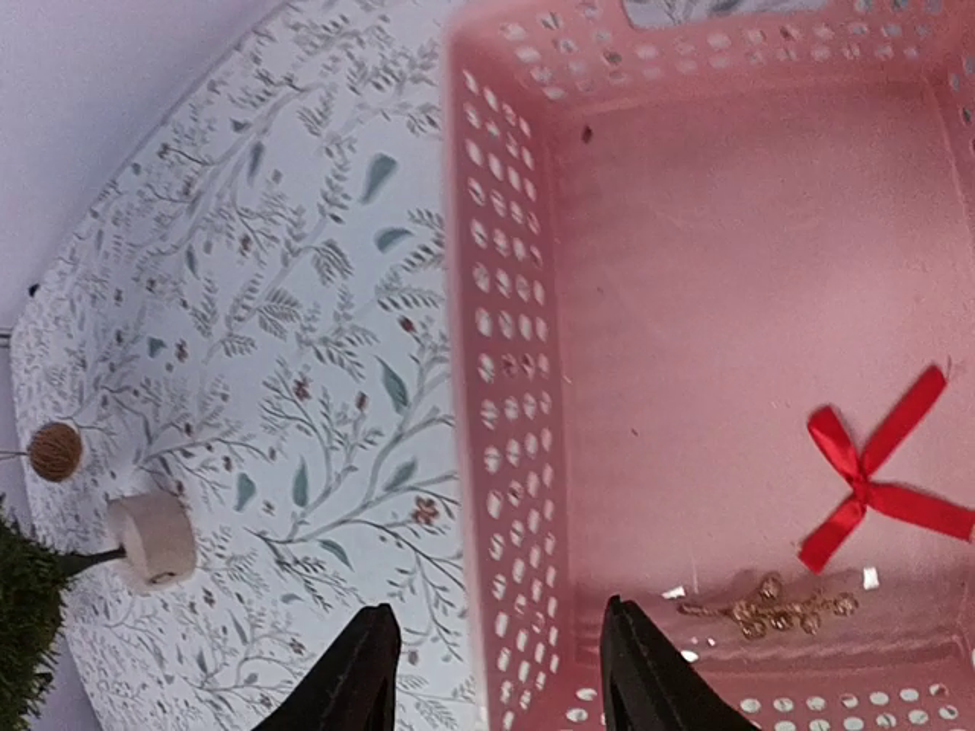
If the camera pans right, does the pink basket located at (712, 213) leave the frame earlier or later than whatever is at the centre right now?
later
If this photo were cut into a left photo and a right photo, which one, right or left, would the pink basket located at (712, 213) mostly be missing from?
left
